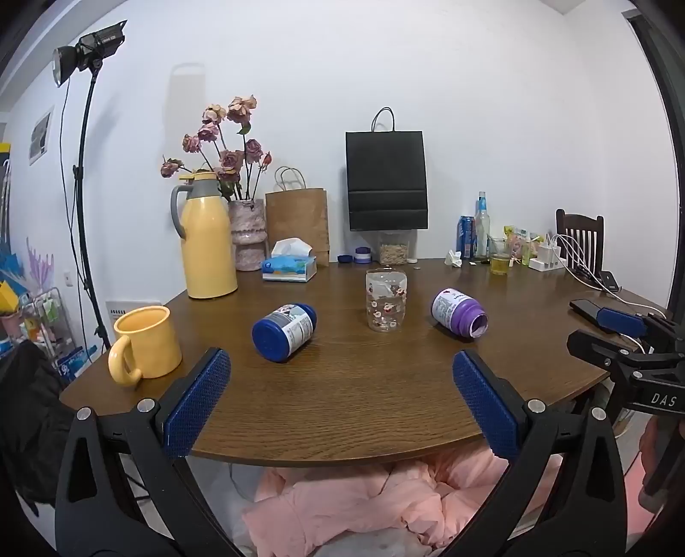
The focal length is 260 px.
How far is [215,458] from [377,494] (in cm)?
18.2

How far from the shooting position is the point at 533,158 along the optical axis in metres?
0.86

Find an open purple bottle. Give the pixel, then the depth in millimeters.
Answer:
(460, 312), 367 millimeters

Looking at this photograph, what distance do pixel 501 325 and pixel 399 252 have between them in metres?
0.49

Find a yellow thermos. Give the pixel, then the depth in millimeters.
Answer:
(207,239), 563 millimeters

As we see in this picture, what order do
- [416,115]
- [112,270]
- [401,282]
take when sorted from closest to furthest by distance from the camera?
[401,282] → [416,115] → [112,270]

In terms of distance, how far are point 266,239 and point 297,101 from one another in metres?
0.52

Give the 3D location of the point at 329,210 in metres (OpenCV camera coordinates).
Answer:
(-0.038, -0.220, 0.914)

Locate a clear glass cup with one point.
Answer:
[386,302]

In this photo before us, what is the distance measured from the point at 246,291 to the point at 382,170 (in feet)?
1.76

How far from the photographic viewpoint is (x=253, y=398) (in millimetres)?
269

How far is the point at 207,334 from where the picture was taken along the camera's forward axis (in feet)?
1.36

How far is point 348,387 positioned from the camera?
0.953 ft

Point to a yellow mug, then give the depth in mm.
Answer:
[147, 342], 269 mm

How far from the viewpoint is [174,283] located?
952 millimetres

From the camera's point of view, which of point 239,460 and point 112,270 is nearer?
point 239,460

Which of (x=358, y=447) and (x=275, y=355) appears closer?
(x=358, y=447)

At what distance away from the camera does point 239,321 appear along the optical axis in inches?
18.64

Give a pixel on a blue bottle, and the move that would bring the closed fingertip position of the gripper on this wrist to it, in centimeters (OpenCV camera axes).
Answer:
(284, 331), offset (-7.1, 4.0, 19.7)

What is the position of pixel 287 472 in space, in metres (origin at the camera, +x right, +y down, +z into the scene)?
(-0.073, 0.277, 0.285)

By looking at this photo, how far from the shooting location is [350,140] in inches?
29.74

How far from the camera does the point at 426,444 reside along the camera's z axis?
0.648 ft

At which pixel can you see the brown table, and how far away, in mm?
(342, 406), 259 mm
